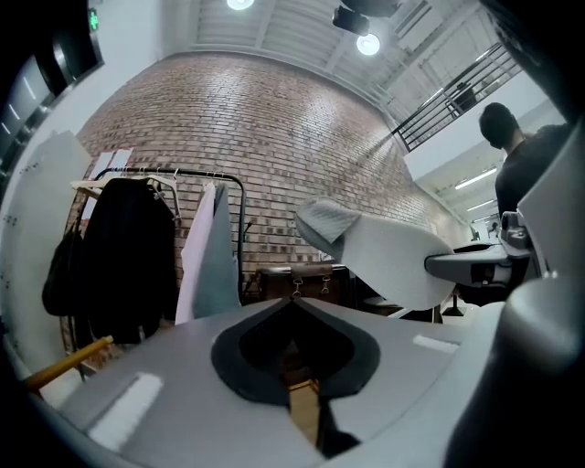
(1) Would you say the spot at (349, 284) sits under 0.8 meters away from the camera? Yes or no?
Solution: yes
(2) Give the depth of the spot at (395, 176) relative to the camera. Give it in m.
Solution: 1.87 meters
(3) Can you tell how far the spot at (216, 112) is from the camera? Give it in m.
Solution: 0.98 meters
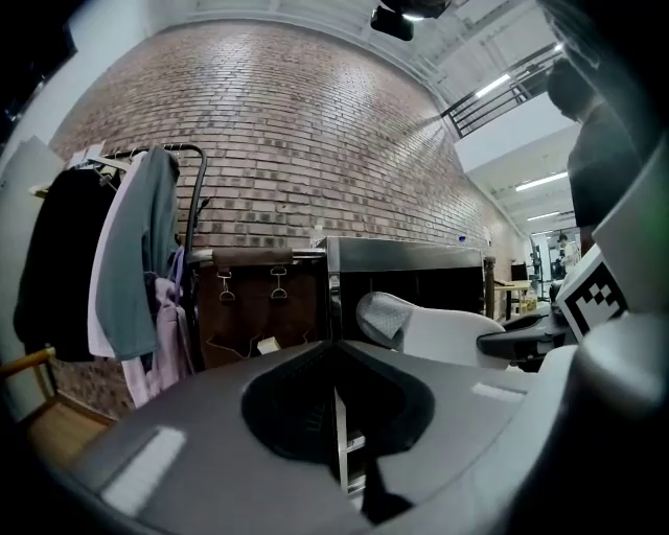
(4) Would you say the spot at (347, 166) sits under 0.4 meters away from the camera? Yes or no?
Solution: no
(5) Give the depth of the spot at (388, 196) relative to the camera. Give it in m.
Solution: 1.07 meters
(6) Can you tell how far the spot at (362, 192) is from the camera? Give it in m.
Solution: 0.98 meters
